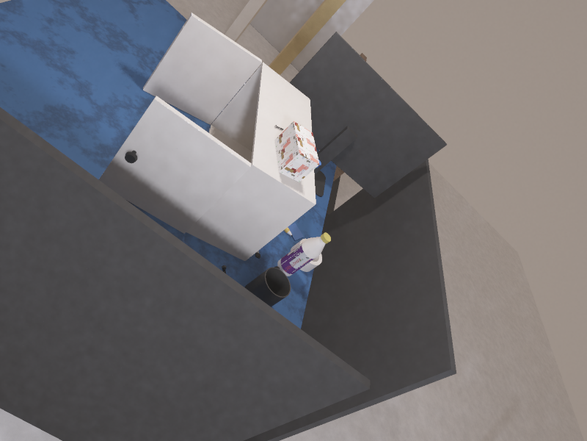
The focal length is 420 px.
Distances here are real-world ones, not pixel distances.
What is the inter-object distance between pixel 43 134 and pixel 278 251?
0.73 m

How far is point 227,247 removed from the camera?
1.21 m

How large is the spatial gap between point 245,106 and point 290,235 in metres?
0.47

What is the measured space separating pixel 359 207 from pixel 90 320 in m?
1.38

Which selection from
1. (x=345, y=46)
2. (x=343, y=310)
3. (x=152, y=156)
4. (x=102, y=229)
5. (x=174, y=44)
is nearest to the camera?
(x=102, y=229)

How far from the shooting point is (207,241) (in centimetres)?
118.8

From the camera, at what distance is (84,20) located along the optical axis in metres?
1.36

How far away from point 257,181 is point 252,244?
0.24m

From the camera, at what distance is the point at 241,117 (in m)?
1.48

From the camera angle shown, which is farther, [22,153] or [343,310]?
[343,310]

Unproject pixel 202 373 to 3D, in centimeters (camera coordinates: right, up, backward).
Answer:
(-20.9, -34.8, -96.8)

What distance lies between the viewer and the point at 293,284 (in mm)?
1345

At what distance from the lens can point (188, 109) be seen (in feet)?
4.74

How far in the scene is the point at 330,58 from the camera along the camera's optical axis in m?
1.47

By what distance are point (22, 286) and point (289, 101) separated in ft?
2.85

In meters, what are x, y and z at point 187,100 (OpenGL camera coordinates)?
(-0.354, 0.401, -1.414)

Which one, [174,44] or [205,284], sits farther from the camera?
[174,44]

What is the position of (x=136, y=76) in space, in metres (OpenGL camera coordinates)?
(-0.512, 0.468, -1.381)

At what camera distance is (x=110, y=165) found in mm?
1006

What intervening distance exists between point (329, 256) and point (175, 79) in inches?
40.14

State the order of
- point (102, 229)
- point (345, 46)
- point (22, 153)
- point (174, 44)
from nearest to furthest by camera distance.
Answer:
point (22, 153)
point (102, 229)
point (174, 44)
point (345, 46)

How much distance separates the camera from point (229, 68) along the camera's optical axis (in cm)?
134.2
